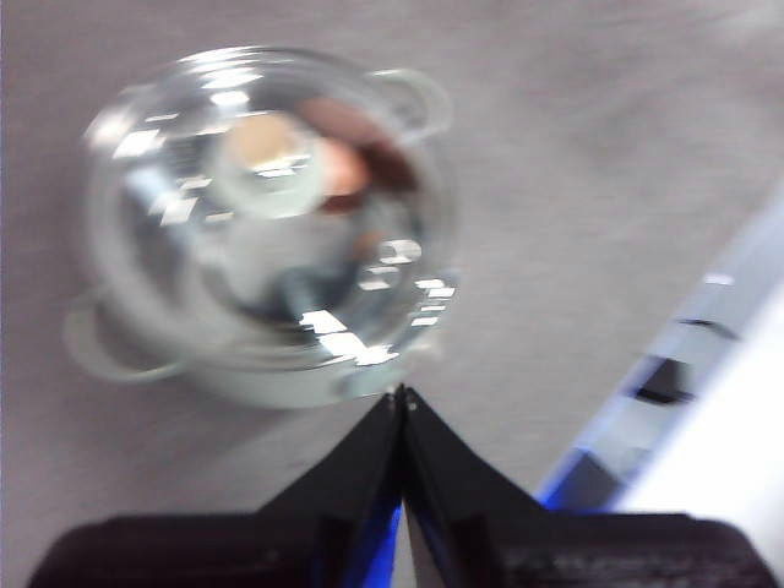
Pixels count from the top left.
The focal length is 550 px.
Prompt: 14 cm: is the lid wider than that? Yes or no?
Response: Yes.

Prompt: Range to the lid? A rough figure will do.
Response: About 33 cm.

